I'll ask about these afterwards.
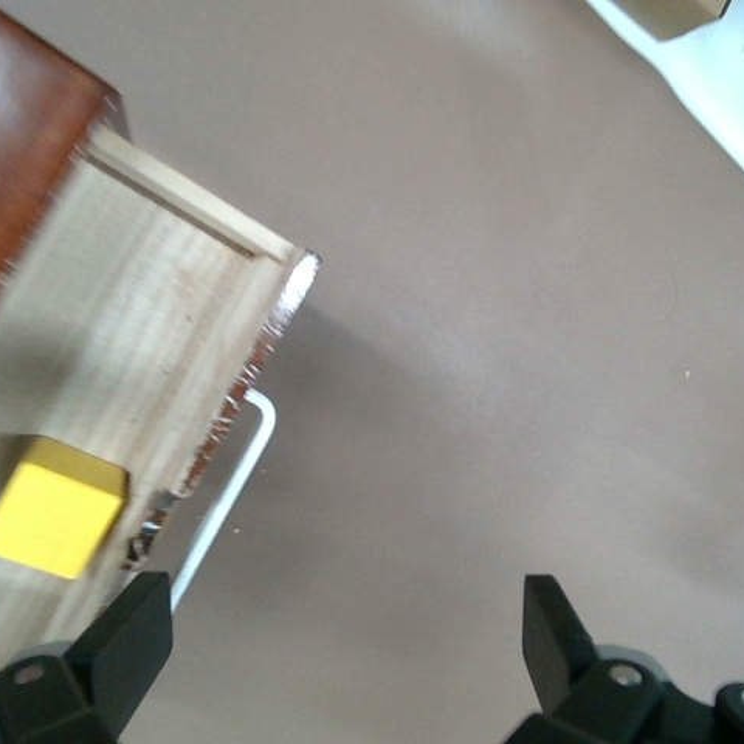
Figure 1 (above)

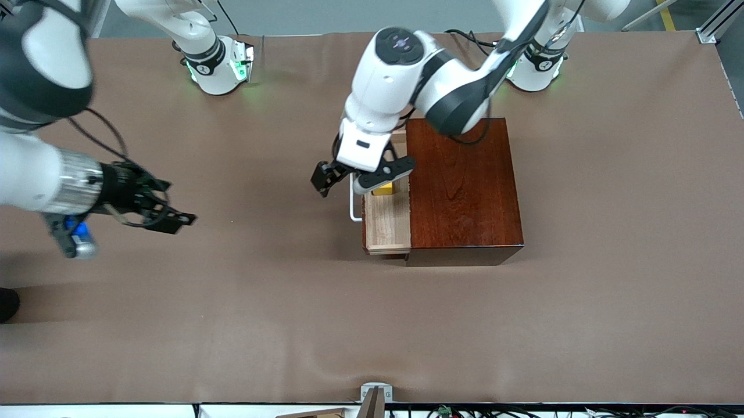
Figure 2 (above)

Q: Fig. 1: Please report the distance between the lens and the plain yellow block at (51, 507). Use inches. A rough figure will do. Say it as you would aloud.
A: Twelve inches
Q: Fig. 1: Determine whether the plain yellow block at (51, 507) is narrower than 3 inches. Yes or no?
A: Yes
